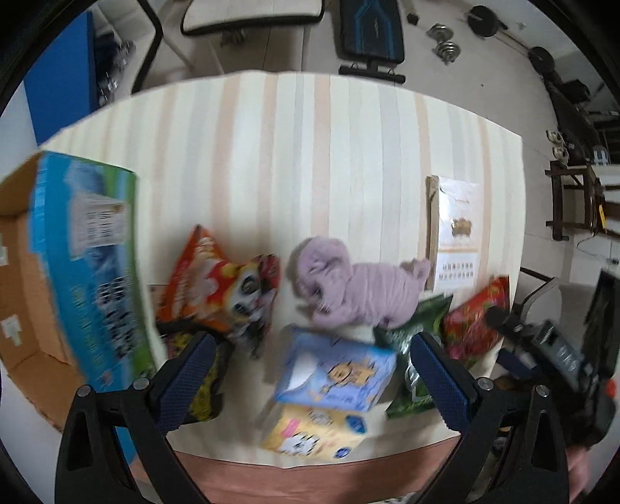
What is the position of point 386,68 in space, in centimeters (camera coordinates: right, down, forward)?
(32.7, -86.8, 75.8)

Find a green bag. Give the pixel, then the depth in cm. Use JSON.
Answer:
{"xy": [402, 337], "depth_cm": 19.0}

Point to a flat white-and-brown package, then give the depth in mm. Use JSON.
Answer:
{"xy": [453, 233], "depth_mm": 177}

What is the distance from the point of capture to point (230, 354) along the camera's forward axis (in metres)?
0.177

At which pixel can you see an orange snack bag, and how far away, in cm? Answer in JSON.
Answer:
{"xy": [217, 287], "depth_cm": 15.6}

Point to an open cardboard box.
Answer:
(23, 271)

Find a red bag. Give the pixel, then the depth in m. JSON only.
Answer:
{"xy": [477, 322], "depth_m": 0.190}

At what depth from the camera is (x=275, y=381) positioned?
0.187m

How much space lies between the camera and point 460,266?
0.184m

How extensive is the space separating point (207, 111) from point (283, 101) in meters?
0.060

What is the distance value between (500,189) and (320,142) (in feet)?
0.605

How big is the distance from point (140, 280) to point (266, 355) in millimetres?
126

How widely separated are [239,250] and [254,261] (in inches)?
0.55

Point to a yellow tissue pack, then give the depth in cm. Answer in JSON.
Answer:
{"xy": [318, 430], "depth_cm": 17.5}

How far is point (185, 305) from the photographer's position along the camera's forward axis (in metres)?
0.158

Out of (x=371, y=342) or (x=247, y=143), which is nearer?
(x=247, y=143)

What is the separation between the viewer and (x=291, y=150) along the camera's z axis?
0.155m

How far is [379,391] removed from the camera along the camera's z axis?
20.1cm

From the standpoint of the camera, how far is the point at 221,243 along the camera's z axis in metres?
0.163

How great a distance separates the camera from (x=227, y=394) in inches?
7.34

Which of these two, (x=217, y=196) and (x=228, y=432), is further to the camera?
(x=228, y=432)

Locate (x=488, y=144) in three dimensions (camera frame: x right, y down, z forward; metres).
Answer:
(0.175, -0.117, 0.165)
